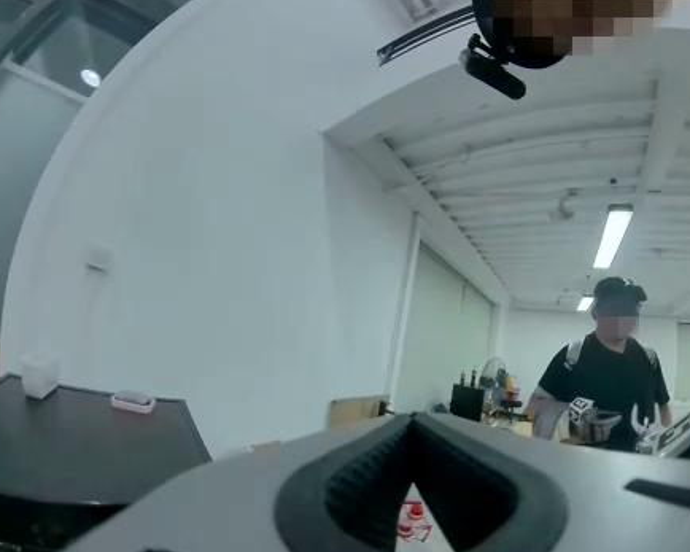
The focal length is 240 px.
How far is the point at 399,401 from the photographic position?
220.2cm

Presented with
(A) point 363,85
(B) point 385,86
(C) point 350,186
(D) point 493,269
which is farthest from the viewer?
(D) point 493,269

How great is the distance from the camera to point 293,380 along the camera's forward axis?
4.366 ft

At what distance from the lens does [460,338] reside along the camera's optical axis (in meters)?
3.331

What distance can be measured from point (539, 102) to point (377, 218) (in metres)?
1.373

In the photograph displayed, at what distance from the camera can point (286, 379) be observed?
1.309m

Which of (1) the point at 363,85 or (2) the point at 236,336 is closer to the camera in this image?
(2) the point at 236,336

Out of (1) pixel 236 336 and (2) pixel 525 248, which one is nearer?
(1) pixel 236 336

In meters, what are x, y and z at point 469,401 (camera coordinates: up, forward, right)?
(-1.422, 2.212, 1.342)

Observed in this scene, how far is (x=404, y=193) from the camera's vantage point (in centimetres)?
207.0

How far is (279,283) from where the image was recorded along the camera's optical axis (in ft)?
4.349

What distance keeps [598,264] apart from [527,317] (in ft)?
11.422

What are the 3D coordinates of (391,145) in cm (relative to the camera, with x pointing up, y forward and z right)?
(105.6, 180.8, 33.2)

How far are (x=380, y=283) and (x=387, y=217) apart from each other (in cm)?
56.2

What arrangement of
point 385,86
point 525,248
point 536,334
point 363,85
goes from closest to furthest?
point 385,86, point 363,85, point 525,248, point 536,334

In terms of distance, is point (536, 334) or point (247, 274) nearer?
point (247, 274)

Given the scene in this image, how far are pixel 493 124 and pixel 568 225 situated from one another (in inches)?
60.47

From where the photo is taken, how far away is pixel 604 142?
2.921 feet

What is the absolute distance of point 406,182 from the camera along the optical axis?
1.980 m

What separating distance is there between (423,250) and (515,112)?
5.677 feet

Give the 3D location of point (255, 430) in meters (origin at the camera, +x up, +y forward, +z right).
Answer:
(-0.789, 1.142, -0.512)

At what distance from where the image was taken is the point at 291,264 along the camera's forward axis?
1.378 metres

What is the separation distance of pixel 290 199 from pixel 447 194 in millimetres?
1559
